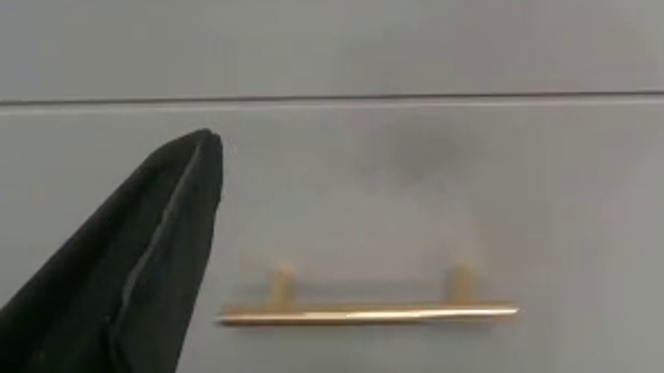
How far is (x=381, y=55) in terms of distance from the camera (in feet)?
0.92

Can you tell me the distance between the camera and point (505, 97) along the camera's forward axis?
28.8 centimetres

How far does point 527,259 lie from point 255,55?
167 millimetres

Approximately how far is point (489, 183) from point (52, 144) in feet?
0.61

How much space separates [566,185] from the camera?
31.7 cm

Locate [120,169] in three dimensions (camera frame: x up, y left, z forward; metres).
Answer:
(0.007, 0.089, 0.335)

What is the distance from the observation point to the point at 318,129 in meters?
0.31

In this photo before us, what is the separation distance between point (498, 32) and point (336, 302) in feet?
0.59

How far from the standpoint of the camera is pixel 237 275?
381 mm

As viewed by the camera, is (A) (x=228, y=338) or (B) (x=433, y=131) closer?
(B) (x=433, y=131)

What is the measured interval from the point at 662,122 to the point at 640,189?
39 millimetres

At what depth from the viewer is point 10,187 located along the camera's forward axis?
1.144 feet

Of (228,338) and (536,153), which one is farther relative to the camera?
(228,338)

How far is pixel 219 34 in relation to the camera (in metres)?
0.28

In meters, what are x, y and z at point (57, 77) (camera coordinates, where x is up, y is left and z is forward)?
(0.042, 0.104, 0.302)

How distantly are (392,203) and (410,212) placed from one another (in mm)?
10

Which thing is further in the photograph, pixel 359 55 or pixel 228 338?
pixel 228 338

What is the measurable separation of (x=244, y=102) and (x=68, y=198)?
0.10 m

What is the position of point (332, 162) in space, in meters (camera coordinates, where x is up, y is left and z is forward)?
(0.010, -0.001, 0.321)

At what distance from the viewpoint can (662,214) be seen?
1.068 ft

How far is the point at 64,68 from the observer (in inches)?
11.78
